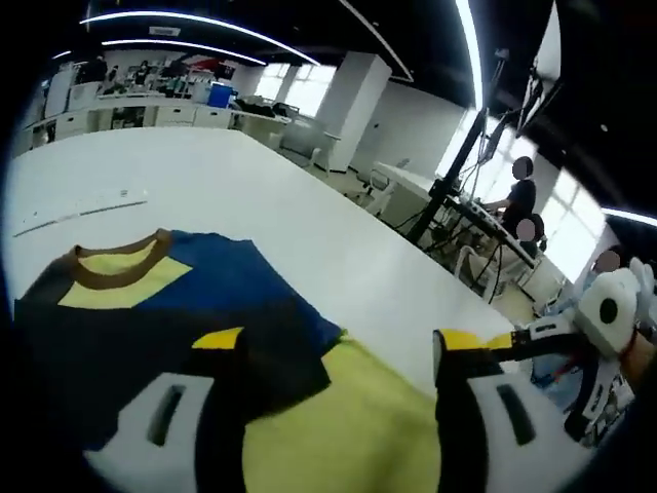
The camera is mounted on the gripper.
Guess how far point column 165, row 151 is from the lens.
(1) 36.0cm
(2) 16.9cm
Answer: (1) 36.0cm
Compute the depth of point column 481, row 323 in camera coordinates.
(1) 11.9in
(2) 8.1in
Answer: (1) 11.9in
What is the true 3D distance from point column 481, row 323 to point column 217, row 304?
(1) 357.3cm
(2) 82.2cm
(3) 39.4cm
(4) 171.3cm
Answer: (3) 39.4cm
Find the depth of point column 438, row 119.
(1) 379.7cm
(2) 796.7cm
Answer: (1) 379.7cm
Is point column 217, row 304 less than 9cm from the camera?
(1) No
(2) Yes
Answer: (1) No
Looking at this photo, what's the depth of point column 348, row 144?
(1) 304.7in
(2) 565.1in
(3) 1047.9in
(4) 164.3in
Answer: (4) 164.3in
